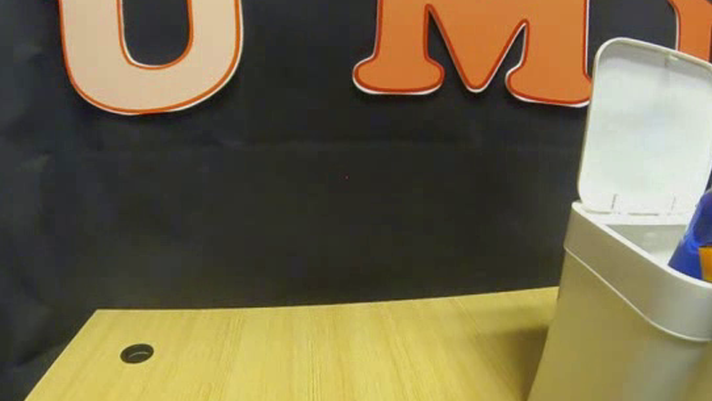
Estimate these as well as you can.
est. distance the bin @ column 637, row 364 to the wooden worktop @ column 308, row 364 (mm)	424
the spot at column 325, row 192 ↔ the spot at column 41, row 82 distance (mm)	441
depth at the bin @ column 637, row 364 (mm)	249
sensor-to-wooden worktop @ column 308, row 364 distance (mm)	535
